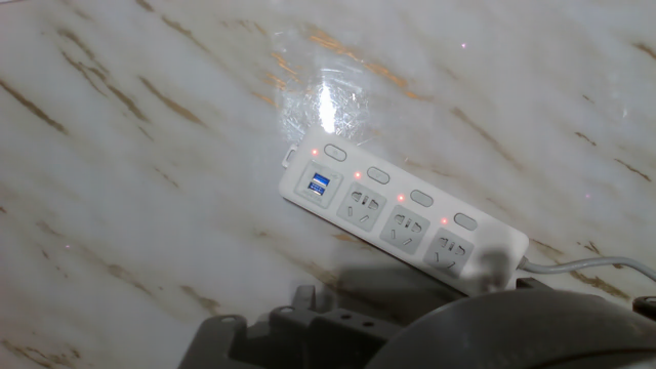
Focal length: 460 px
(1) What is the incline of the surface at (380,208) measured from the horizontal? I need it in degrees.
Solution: Around 1 deg.
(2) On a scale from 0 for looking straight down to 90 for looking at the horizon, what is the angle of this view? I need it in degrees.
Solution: Around 1 deg.
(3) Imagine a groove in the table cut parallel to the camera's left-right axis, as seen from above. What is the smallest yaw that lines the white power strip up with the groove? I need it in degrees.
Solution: Around 28 deg.
